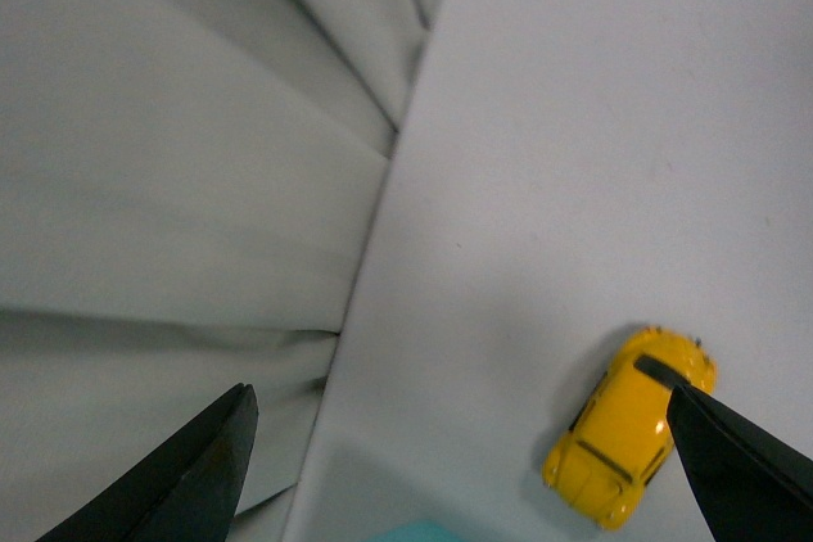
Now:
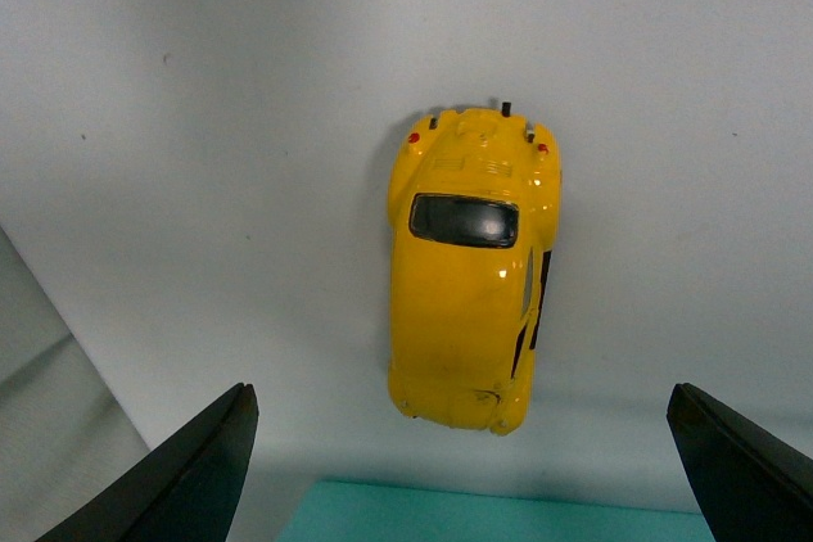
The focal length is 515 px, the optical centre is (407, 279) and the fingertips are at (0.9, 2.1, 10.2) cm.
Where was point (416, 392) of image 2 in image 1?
[570, 459]
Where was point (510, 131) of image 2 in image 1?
[697, 352]
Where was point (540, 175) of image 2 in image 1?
[705, 378]
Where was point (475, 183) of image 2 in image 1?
[674, 362]
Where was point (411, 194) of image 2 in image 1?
[638, 352]
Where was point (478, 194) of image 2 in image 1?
[674, 365]
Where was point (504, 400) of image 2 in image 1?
[623, 495]
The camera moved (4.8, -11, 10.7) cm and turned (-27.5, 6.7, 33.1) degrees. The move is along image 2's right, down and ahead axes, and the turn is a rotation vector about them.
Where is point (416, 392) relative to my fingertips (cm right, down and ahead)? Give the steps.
Match in image 1: (570, 459)
Lens distortion: small
Without the rotation = (570, 459) rotated by (27.5, -6.7, -33.1) degrees = (506, 120)
Disparity in y = 120 − 392 = -272 px
Pixels from centre = 120 − 279 = -159 px
Depth = (focal length × move down − pixels from centre × move ahead) ÷ disparity = (515 × (-11) − (-159) × 10.7) ÷ (-272) = (-5665 − (-1701.3)) ÷ (-272) = -3963.7 ÷ (-272) = 14.6 cm
Right of the camera = (x − centre x) × depth ÷ focal length = (416 − 407) × 14.6 ÷ 515 = 0.3 cm
Down from the camera = (y − centre y) × depth ÷ focal length = (392 − 279) × 14.6 ÷ 515 = 3.2 cm
From the fingertips = (right, down, depth) − fingertips = (0.3, 3.2, 14.6) − (0.9, 2.1, 10.2) = (-0.6, 1.1, 4.4) cm
Between the fingers? no
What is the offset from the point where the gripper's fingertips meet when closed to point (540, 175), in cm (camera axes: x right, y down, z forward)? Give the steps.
Match in image 1: (705, 378)
Lens distortion: small
Without the rotation = (705, 378) rotated by (27.5, -6.7, -33.1) degrees = (590, -33)
Disparity in y = -33 − 175 = -208 px
Pixels from centre = -33 − 279 = -312 px
Depth = (focal length × move down − pixels from centre × move ahead) ÷ disparity = (515 × (-11) − (-312) × 10.7) ÷ (-208) = (-5665 − (-3338.4)) ÷ (-208) = -2326.6 ÷ (-208) = 11.2 cm
Right of the camera = (x − centre x) × depth ÷ focal length = (540 − 407) × 11.2 ÷ 515 = 2.9 cm
Down from the camera = (y − centre y) × depth ÷ focal length = (175 − 279) × 11.2 ÷ 515 = -2.3 cm
From the fingertips = (right, down, depth) − fingertips = (2.9, -2.3, 11.2) − (0.9, 2.1, 10.2) = (2.0, -4.4, 1.0) cm
Between the fingers? no
